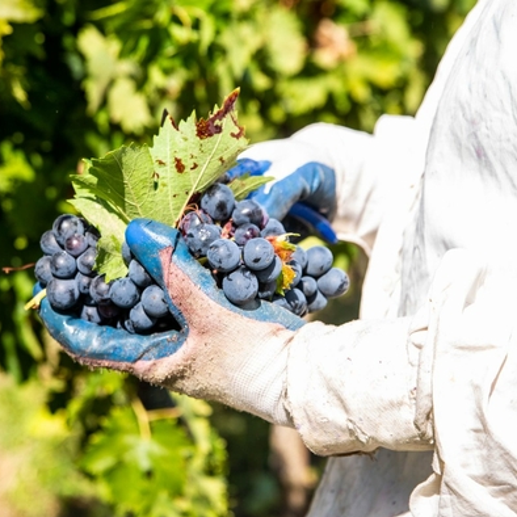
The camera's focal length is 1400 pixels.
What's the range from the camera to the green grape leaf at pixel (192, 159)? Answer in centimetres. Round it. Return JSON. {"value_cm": 94}
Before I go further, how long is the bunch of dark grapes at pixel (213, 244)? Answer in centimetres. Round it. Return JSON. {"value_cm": 20}
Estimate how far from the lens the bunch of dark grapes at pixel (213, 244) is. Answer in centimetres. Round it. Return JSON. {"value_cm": 93}
